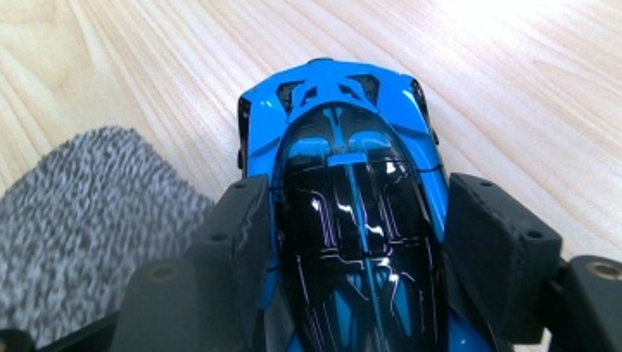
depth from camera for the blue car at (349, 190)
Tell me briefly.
Depth: 88 mm.
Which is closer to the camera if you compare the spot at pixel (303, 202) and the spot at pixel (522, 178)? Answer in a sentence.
It looks like the spot at pixel (303, 202) is nearer.
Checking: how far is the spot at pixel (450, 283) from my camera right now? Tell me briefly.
82 mm from the camera.
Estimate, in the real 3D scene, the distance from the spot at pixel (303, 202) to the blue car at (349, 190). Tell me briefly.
Just about 11 mm.
